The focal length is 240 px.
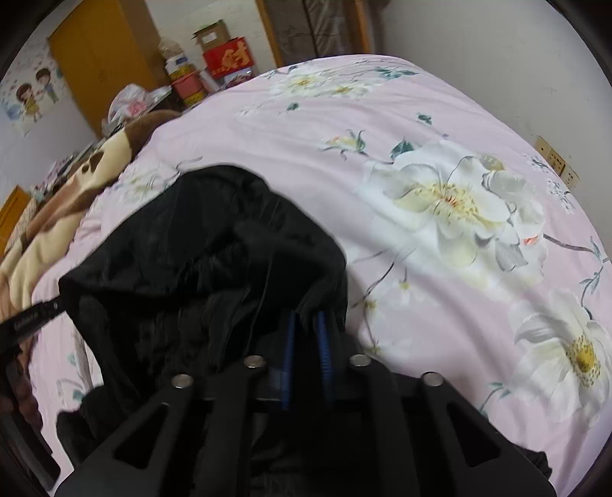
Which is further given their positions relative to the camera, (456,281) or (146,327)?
(146,327)

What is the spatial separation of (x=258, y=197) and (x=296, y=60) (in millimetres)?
2538

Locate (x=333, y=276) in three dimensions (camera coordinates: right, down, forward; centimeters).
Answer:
(1.5, 1.0, 12.2)

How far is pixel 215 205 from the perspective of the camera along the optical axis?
24.0cm

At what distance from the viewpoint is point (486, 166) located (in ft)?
0.62

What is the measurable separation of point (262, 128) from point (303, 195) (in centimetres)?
23.9

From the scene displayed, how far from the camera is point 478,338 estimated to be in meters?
0.14

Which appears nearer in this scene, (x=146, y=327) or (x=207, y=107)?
(x=146, y=327)

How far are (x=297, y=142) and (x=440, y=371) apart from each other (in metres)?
0.35

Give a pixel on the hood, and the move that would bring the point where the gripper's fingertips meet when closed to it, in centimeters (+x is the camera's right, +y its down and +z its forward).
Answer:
(199,237), offset (-11.3, -5.8, 10.5)

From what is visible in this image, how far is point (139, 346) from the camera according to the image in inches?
7.46

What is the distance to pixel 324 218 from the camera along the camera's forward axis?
0.794ft

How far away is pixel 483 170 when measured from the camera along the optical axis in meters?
0.19

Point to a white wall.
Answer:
[516,57]

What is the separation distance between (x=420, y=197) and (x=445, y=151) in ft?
0.27

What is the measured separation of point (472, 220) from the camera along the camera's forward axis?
17.6 centimetres

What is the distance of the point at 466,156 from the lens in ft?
0.68

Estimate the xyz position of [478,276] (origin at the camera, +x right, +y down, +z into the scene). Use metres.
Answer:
(0.144, 0.016, 0.157)

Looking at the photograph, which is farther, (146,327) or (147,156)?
(147,156)

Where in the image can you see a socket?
(557, 163)
